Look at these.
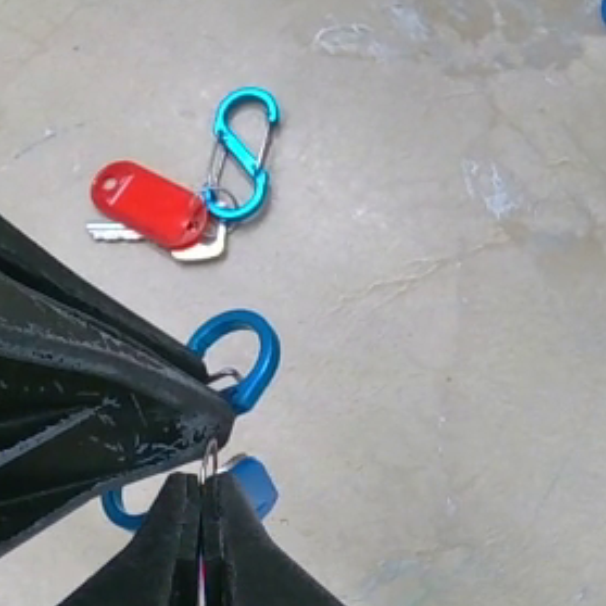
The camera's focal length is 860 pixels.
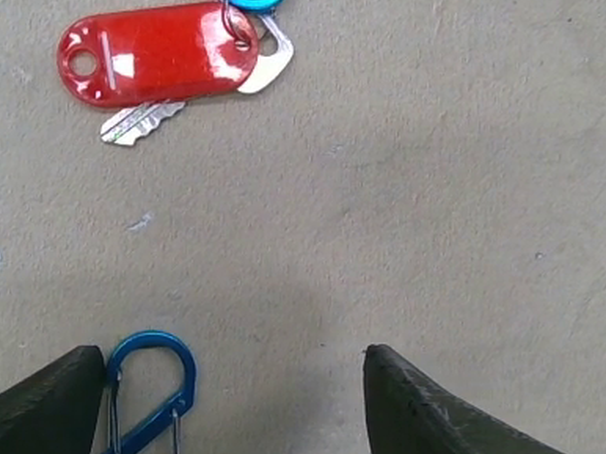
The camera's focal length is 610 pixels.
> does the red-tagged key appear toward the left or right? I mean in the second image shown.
left
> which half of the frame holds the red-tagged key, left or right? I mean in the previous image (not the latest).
left
